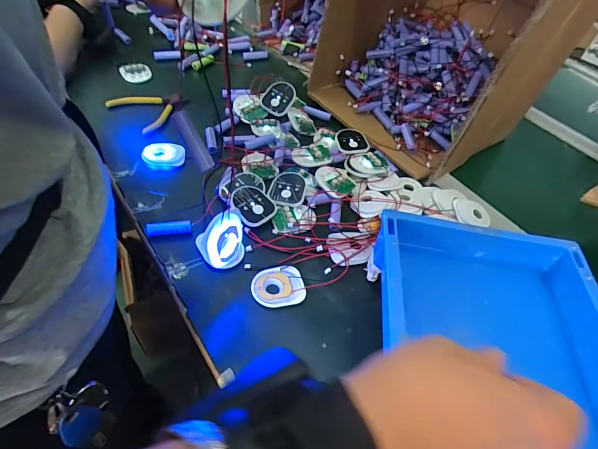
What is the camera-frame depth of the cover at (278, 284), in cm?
40.5
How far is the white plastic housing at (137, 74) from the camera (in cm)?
65.9
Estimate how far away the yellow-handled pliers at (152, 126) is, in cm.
59.4
